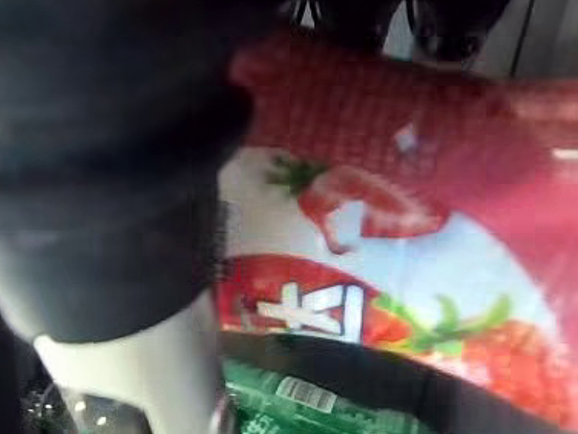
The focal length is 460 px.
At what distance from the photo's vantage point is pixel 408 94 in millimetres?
79

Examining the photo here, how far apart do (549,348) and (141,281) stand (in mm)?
62

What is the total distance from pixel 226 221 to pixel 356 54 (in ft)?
0.125

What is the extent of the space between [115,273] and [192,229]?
1.2cm

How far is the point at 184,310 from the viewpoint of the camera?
69 mm

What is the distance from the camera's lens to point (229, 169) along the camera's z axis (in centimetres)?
8.0

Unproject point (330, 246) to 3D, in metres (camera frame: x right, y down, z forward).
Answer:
(0.007, 0.005, 0.078)

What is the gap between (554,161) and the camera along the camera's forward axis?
70 millimetres

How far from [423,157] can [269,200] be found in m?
0.026

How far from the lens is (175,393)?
74mm

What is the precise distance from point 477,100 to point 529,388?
4.8 centimetres

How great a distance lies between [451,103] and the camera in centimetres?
7.7

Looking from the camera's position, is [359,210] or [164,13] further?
[359,210]

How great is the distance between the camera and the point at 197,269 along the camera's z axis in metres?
0.067

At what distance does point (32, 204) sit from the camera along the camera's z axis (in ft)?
0.169

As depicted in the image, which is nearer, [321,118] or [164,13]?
[164,13]

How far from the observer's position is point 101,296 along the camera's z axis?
0.062 metres

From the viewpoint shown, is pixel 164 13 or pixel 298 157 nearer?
pixel 164 13

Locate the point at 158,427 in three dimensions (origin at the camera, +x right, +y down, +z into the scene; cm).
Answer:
(-2.2, 3.5, 7.7)

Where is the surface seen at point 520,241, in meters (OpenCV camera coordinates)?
(0.035, 0.004, 0.071)

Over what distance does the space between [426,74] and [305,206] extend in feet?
0.102
